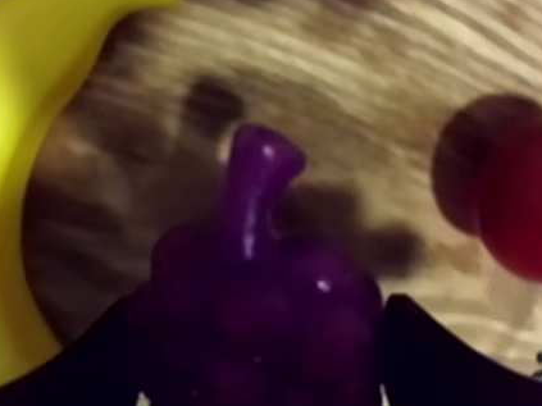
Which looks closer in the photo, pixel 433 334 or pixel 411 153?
pixel 433 334

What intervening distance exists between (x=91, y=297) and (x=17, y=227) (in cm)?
4.4

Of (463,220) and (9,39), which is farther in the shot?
(463,220)

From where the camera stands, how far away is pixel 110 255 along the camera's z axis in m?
0.154

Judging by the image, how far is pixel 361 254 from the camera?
6.46 inches

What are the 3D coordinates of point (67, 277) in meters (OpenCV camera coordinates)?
(-0.068, 0.025, 0.155)

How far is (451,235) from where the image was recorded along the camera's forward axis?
16.5cm

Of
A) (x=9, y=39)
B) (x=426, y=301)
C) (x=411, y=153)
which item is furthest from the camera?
(x=426, y=301)

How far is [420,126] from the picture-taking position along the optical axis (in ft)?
0.486

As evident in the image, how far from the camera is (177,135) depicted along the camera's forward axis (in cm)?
14.2

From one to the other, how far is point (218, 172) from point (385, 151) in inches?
2.03

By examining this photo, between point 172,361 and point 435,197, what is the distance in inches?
3.94

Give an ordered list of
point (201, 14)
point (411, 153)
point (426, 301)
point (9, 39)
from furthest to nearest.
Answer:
point (426, 301) > point (411, 153) > point (201, 14) > point (9, 39)

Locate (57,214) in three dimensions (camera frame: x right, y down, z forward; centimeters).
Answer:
(-6.7, 0.4, 14.6)

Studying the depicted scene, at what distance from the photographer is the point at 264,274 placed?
0.346 ft

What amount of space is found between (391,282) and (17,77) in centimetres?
13.4

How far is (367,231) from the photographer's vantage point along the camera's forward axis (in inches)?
6.34

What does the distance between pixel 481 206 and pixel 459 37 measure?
2.01 inches

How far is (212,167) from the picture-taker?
146 mm

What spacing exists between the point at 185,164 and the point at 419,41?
0.079 metres

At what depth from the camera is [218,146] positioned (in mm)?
144

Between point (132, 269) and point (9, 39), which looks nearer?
point (9, 39)

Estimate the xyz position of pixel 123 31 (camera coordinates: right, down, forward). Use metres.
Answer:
(-0.041, -0.048, 0.128)
